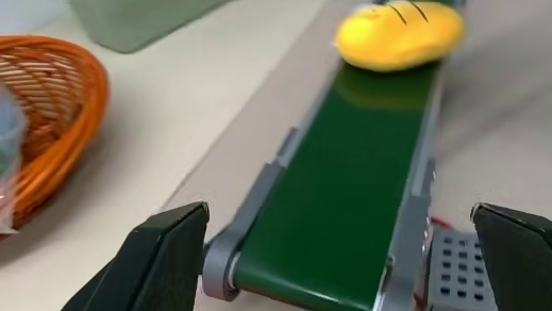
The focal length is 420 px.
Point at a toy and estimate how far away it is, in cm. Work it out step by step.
Location: (400, 34)
Edge pixels: (339, 49), (461, 19)
Apparent size = √((461 − 339)² + (49 − 19)²) = 126 px
Physical size ≈ 10.3 cm
Depth = focal length × physical size / apparent size = 420 × 10.3 / 126 = 34.3 cm
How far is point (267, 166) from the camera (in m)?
0.278
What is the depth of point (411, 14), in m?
0.330
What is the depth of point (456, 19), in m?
0.337
